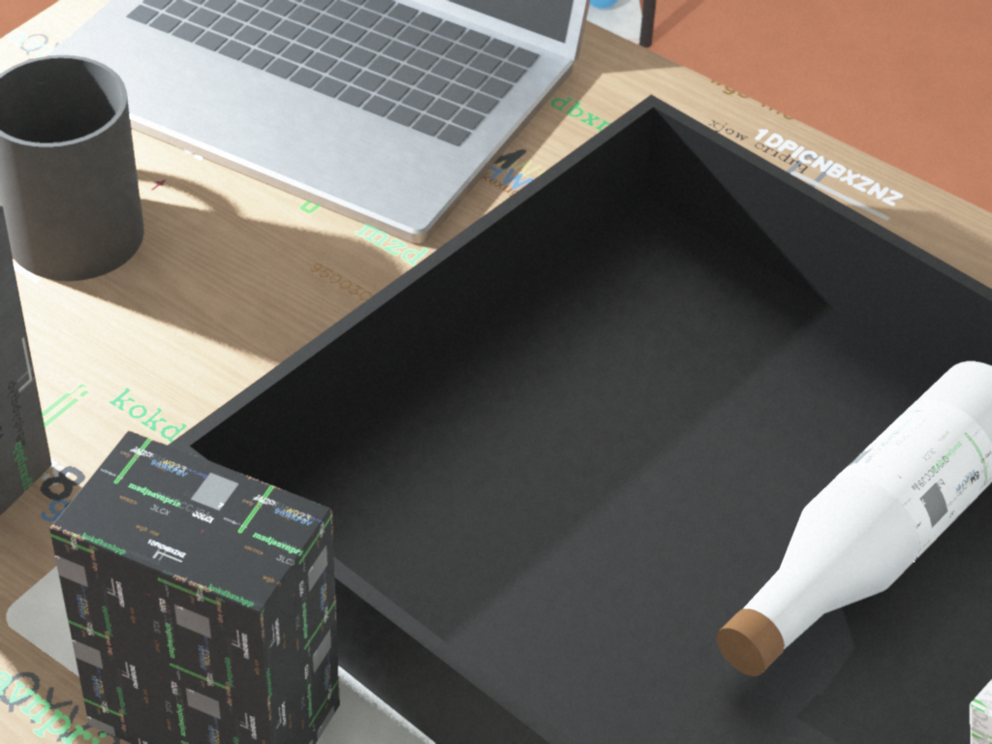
The bottle at (874,516) and the box at (198,602): which one is nearer to the camera?
the box
what depth is the laptop at (341,90) at
136.8 cm
What's the spatial distance between the surface at (570,175) and the box at (198,602)?
42.8 cm
